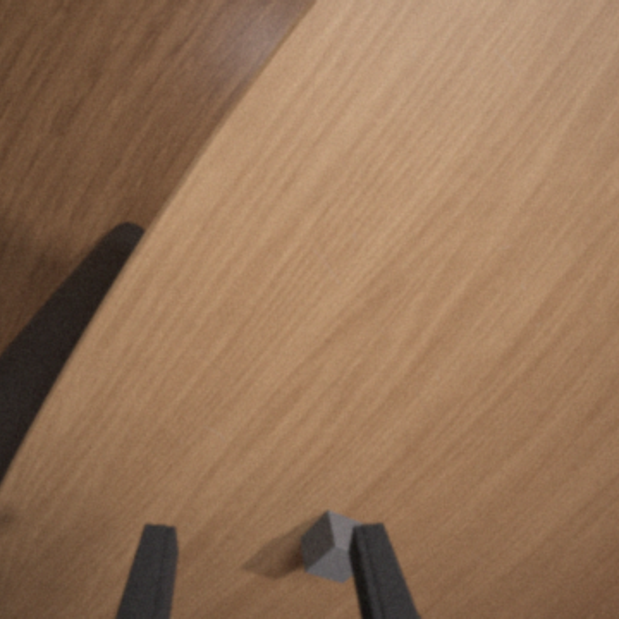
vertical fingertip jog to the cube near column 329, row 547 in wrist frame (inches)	down: 4.2
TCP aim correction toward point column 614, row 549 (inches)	right: 11.7 and down: 7.9
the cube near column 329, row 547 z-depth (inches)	9.0
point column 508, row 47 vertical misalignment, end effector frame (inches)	up: 5.0
